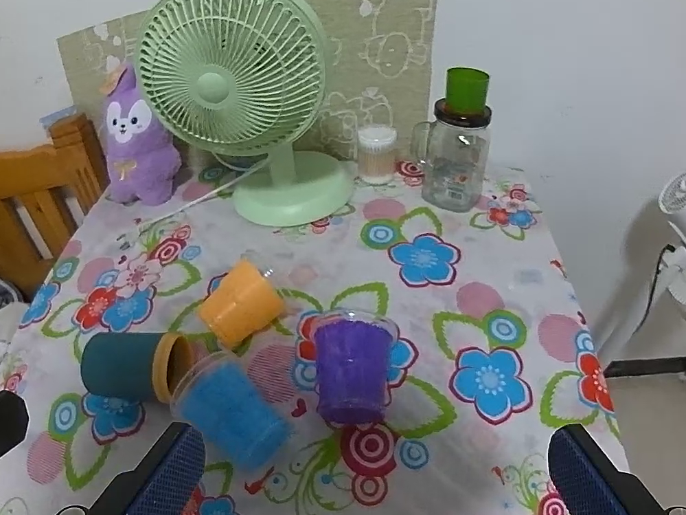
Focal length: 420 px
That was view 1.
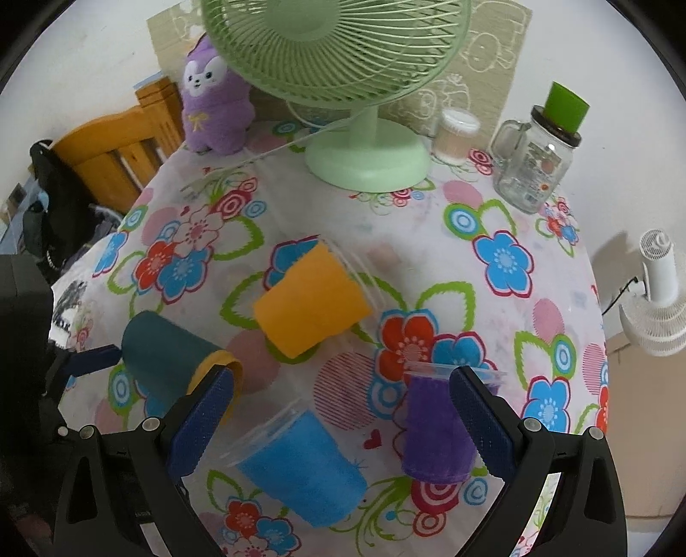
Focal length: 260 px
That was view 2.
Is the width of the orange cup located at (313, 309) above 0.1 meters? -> No
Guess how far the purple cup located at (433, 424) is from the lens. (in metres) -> 0.140
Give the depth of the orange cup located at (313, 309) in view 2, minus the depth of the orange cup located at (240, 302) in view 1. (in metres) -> -0.205
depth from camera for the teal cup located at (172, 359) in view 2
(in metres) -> 0.158
